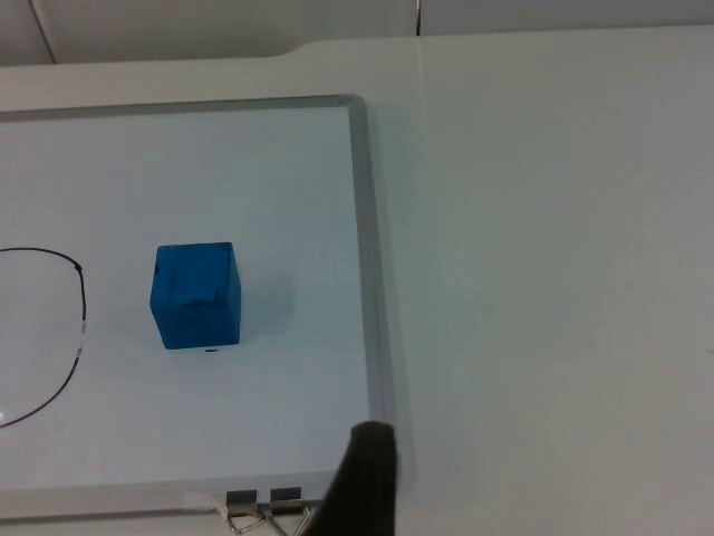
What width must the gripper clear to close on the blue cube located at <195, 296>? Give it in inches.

Best guess: 2.3 inches.

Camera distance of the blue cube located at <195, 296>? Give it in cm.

Looks like 41.7 centimeters.

